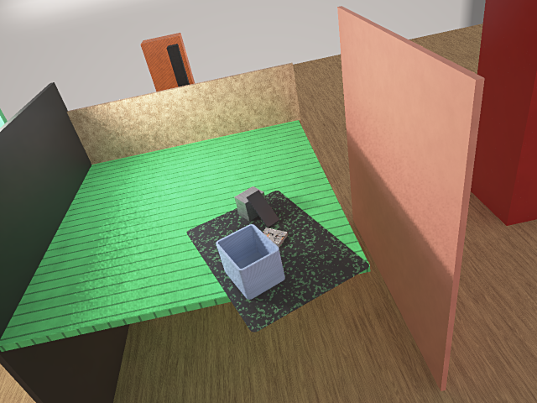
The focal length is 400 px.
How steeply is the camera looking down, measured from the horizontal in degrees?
34 degrees

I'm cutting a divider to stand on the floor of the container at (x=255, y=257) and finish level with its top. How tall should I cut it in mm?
108 mm

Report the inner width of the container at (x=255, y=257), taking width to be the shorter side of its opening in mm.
119 mm

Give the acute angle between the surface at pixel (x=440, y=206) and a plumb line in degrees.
0 degrees

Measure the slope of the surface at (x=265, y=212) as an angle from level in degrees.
44 degrees

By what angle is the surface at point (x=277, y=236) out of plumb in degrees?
90 degrees

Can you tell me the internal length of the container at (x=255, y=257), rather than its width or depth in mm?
150 mm

